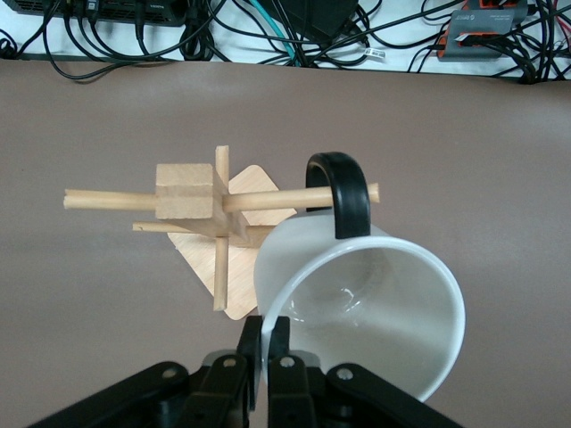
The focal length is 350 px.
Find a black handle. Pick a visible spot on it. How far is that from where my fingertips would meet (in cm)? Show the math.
Where the fingertips would meet: at (266, 348), depth ≈ 16.4 cm
Black handle: at (343, 192), depth ≈ 14.1 cm
Forward = object depth − fingertip depth = 14.1 − 16.4 = -2.3 cm
Right of the fingertips ≈ 3.3 cm
Down from the fingertips ≈ -7.3 cm
Distance = √(forward² + right² + down²) = √((-2.3)² + 3.3² + (-7.3)²) = 8.3 cm
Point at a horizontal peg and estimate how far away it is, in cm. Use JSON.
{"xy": [268, 197], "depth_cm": 18.4}
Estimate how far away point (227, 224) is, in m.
0.20
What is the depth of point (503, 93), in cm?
53.5
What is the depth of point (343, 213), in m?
0.14
